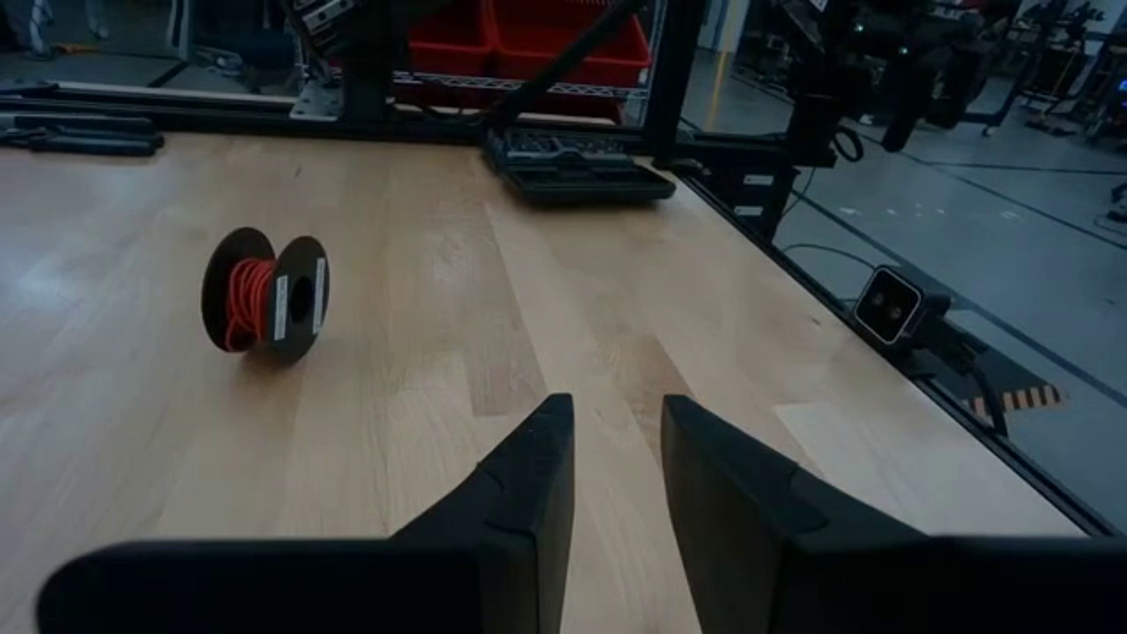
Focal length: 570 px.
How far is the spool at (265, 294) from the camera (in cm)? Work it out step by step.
Real span ≈ 6.0 cm
Opposite edges: (202, 285), (326, 304)
Span in pixels = sqrt((326 - 202)^2 + (304 - 285)^2) = 125 px
Depth = focal length * real span / span in pixels = 570 * 6.0 / 125 = 27.4 cm
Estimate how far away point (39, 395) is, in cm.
26.9
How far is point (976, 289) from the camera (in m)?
2.529
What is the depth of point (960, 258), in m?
2.827
